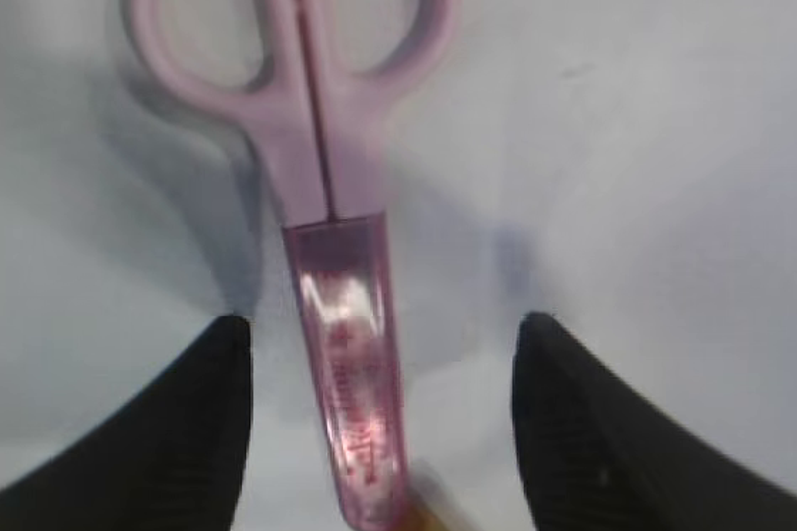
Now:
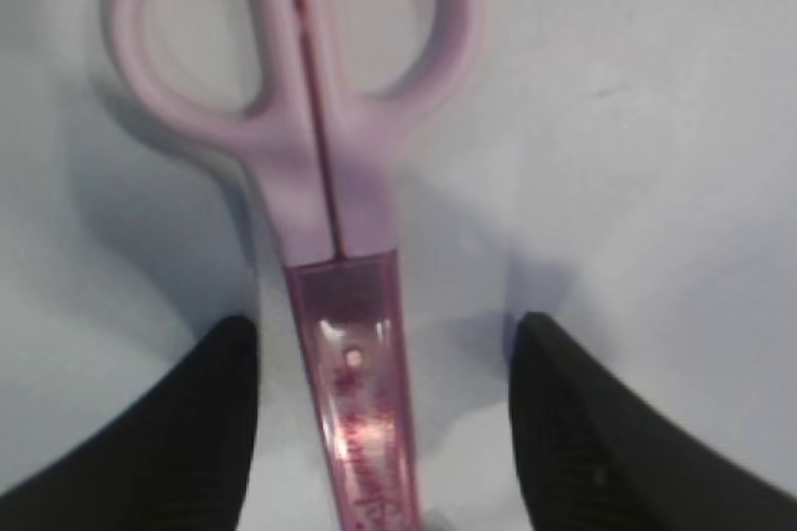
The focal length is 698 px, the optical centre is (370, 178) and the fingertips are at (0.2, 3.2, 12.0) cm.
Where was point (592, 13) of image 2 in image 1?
[562, 0]
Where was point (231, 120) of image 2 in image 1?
[236, 94]
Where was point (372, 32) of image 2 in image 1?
[362, 15]
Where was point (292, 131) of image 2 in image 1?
[290, 105]
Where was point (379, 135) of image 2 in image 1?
[368, 107]
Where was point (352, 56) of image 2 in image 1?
[344, 37]
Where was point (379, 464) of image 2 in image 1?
[369, 412]
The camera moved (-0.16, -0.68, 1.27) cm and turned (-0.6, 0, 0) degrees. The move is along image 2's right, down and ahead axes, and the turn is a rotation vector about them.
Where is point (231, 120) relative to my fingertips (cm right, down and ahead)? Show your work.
In image 1: (236, 94)
Lens distortion: small
Corrected for the turn = (236, 94) rotated by (0.6, 0, 0) degrees = (236, 87)
Disparity in y = 87 - 120 = -33 px
Pixels from centre = 87 - 178 = -91 px
Depth = (focal length * move down - pixels from centre * move ahead) / disparity = (698 * (-0.68) - (-91) * 1.27) / (-33) = (-474.64 - (-115.57)) / (-33) = -359.07 / (-33) = 10.9 cm
Right of the camera = (x - centre x) * depth / focal length = (231 - 370) * 10.9 / 698 = -2.2 cm
Down from the camera = (y - centre y) * depth / focal length = (120 - 178) * 10.9 / 698 = -0.9 cm
From the fingertips = (right, down, depth) - fingertips = (-2.2, -0.9, 10.9) - (0.2, 3.2, 12.0) = (-2.4, -4.1, -1.1) cm
Between the fingers? no
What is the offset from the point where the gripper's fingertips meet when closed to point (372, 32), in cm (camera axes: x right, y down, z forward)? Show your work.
In image 1: (362, 15)
Lens distortion: small
Corrected for the turn = (362, 15) rotated by (0.6, 0, 0) degrees = (362, 7)
Disparity in y = 7 - 32 = -25 px
Pixels from centre = 7 - 178 = -171 px
Depth = (focal length * move down - pixels from centre * move ahead) / disparity = (698 * (-0.68) - (-171) * 1.27) / (-25) = (-474.64 - (-217.17)) / (-25) = -257.47 / (-25) = 10.3 cm
Right of the camera = (x - centre x) * depth / focal length = (372 - 370) * 10.3 / 698 = 0.0 cm
Down from the camera = (y - centre y) * depth / focal length = (32 - 178) * 10.3 / 698 = -2.2 cm
From the fingertips = (right, down, depth) - fingertips = (0.0, -2.2, 10.3) - (0.2, 3.2, 12.0) = (-0.2, -5.4, -1.7) cm
Between the fingers? no
